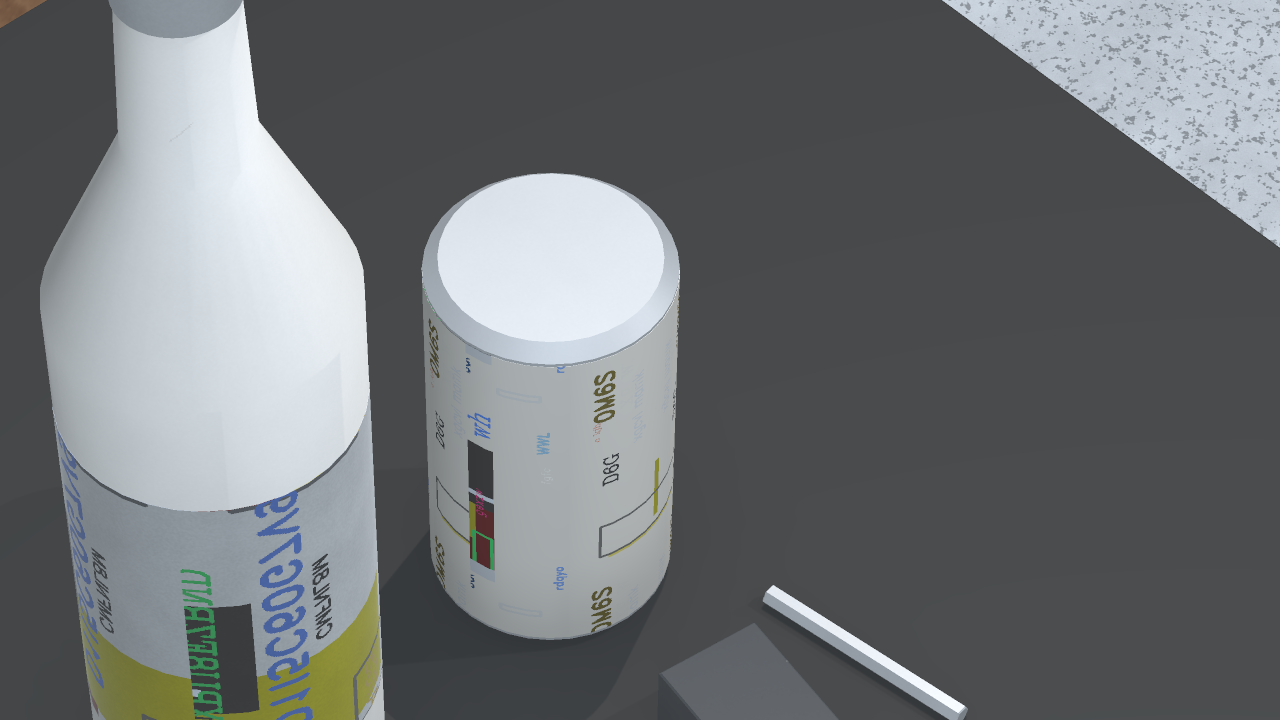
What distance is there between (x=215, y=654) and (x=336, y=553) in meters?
0.040

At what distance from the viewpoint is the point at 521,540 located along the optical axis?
3.898 ft

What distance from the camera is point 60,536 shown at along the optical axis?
1245 mm

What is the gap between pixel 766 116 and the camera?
1.355 m

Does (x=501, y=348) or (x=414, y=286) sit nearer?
(x=501, y=348)

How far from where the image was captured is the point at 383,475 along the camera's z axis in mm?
1261

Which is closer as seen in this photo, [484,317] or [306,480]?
[306,480]

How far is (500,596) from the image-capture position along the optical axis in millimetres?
1209

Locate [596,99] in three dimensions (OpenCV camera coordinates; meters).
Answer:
(-0.013, -0.078, 1.358)

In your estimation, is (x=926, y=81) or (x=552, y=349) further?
(x=926, y=81)

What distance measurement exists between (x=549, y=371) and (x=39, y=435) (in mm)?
199

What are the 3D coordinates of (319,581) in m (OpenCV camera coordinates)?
(-0.078, 0.054, 1.096)

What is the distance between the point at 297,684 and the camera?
1.119 metres

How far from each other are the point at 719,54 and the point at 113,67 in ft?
0.602

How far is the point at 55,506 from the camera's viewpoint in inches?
49.30

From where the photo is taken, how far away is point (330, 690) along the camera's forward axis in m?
1.131

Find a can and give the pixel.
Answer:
(550,403)
